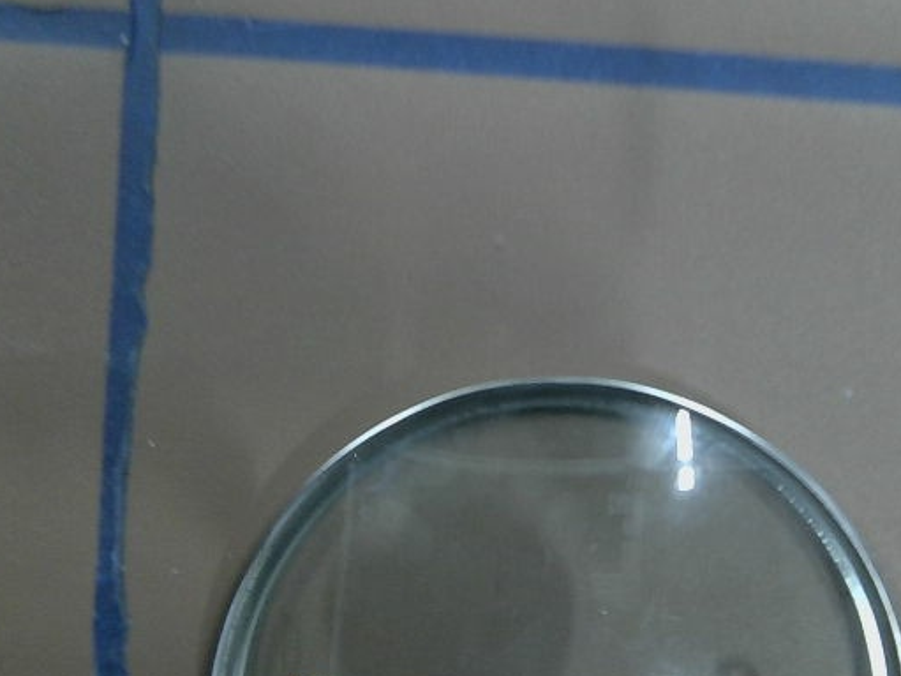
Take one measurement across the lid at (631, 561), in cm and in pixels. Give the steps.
Physical size ≈ 15.6 cm
Endpoints: (251, 561), (870, 561)
Size in the image = 870 − 251 = 619 px
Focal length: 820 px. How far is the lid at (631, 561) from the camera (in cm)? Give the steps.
Distance from the camera = focal length × physical size / size in the image = 820 × 15.6 / 619 = 20.7 cm
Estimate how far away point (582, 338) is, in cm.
20.9
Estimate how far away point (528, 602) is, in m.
0.210
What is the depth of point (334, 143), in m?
0.207
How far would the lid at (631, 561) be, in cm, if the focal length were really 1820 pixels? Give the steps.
Distance from the camera = focal length × physical size / size in the image = 1820 × 15.6 / 619 = 45.9 cm
